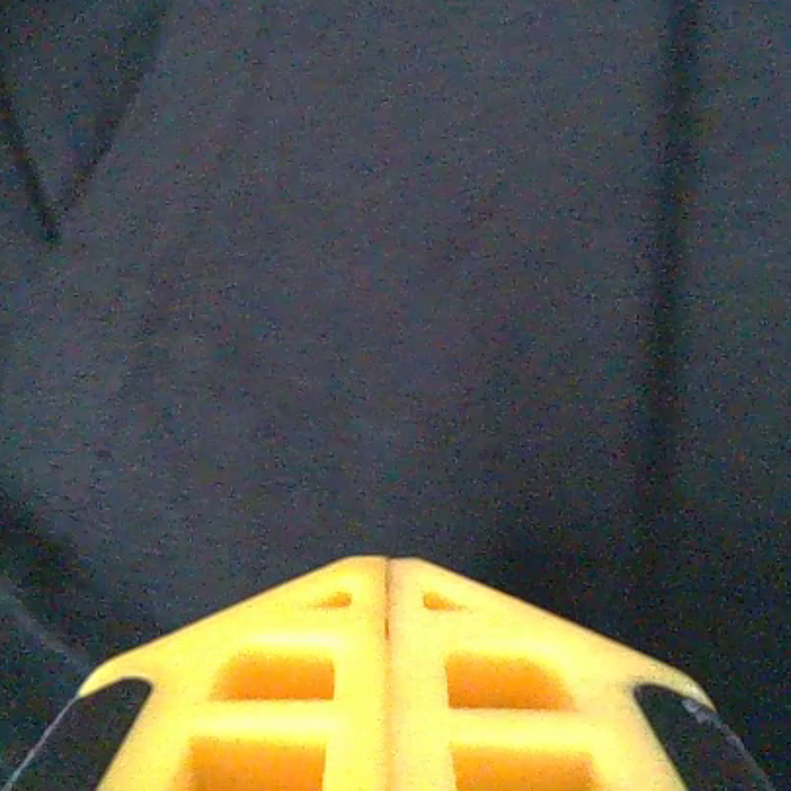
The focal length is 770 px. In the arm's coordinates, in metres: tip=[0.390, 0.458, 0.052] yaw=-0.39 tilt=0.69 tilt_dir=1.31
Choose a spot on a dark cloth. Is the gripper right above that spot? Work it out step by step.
Dark cloth: pixel (444, 245)
Where the gripper would land: (407, 574)
Offset right in the image ≈ 0.006 m
Offset up in the image ≈ 0.054 m
Image right, in the arm's axes = (cos(yaw), sin(yaw)) = (cos(-0.39), sin(-0.39)) = (0.925, -0.380)
Image up, in the arm's axes = (-sin(yaw), cos(yaw)) = (0.380, 0.925)
Move = offset right × image right + offset up × image up = 0.006 × (0.925, -0.380) + 0.054 × (0.380, 0.925) = (0.026, 0.048) m
New position = tip + move = (0.390, 0.458) + (0.026, 0.048) = (0.416, 0.506) m
Length of the move = √(0.026² + 0.048²) = 0.055 m
Lined up (within 0.02 m)? 0.055 ≥ 0.02, so no
